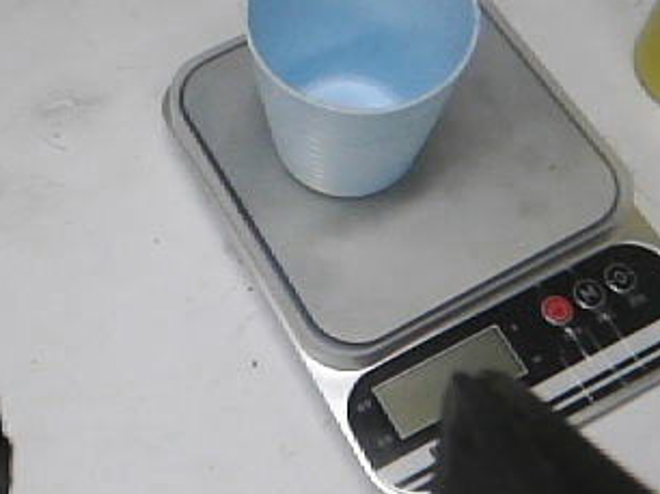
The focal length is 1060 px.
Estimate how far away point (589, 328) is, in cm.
39.3
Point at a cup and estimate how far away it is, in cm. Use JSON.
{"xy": [363, 16], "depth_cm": 38.4}
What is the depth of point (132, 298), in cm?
42.7
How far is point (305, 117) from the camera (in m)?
0.339
